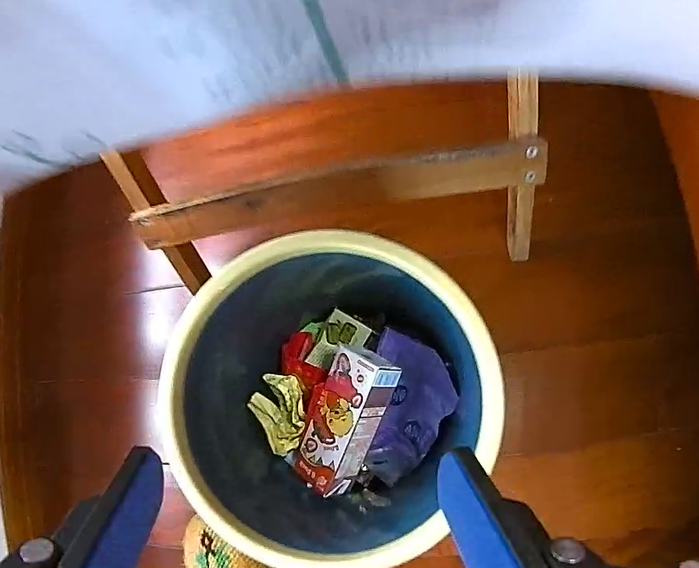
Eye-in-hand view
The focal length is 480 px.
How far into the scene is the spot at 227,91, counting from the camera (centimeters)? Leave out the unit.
9.6
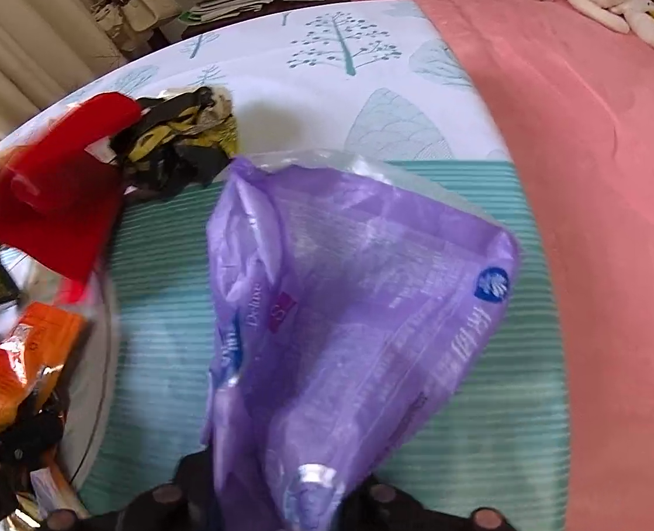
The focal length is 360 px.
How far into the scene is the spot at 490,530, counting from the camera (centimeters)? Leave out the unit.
5.8
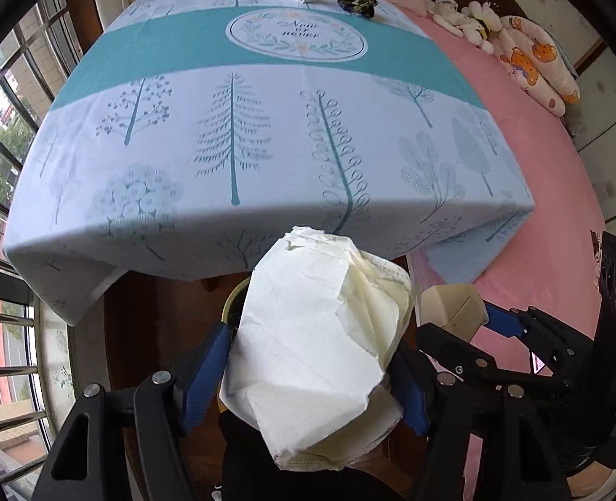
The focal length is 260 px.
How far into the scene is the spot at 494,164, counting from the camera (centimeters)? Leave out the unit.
26.4
